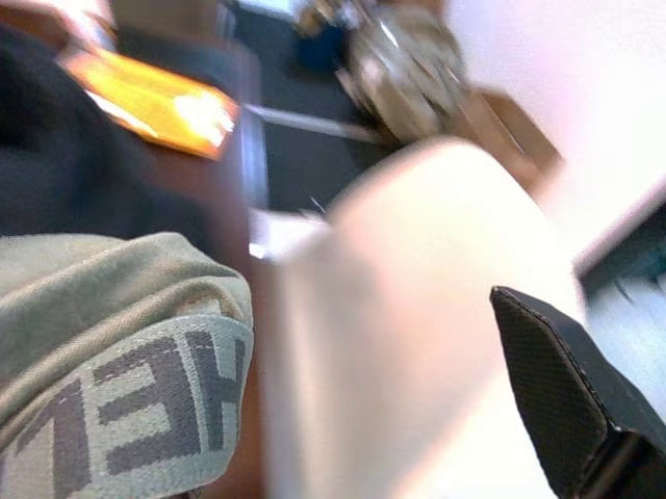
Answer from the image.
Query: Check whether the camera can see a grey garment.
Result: Yes.
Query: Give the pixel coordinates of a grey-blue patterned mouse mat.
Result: This photo doesn't show any grey-blue patterned mouse mat.
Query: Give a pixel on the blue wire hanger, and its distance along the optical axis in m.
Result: I can't answer that: there isn't a blue wire hanger in the photo.
